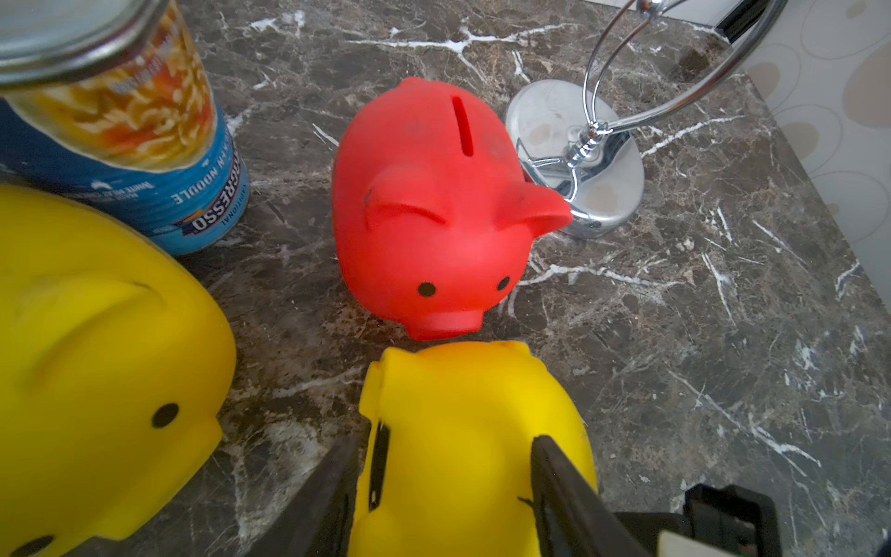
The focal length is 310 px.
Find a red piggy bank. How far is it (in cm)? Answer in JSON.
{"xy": [423, 206], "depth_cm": 10.4}
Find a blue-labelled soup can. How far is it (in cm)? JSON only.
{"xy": [121, 121], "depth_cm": 10.2}
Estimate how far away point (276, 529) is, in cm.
6.2
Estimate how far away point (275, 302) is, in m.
0.182
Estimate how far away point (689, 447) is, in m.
0.240
